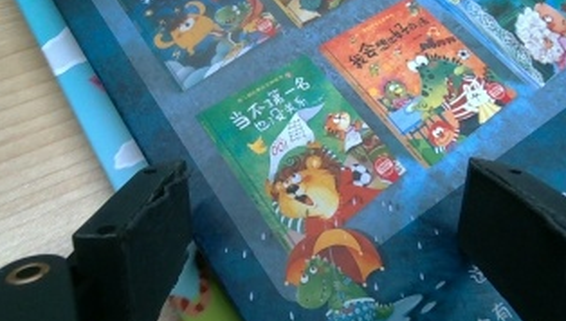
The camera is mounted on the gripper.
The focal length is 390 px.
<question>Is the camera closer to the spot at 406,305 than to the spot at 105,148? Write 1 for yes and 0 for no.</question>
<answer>1</answer>
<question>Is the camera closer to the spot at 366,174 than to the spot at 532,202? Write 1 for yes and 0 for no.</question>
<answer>0</answer>
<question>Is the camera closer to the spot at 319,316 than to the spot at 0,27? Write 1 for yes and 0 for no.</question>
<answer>1</answer>
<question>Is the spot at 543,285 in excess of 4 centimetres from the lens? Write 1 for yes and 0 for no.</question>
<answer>1</answer>
